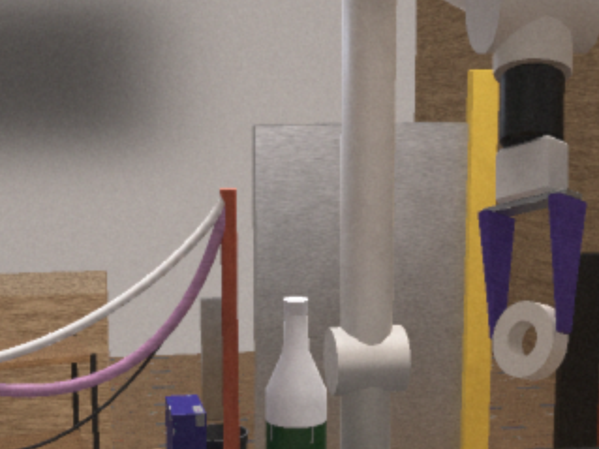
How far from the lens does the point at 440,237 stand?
9.733 ft

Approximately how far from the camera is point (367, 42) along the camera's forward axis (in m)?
1.414

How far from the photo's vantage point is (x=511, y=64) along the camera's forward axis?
99.8 centimetres

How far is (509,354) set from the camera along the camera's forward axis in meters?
0.950

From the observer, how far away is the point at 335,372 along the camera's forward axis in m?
1.467

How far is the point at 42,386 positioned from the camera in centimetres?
109.5
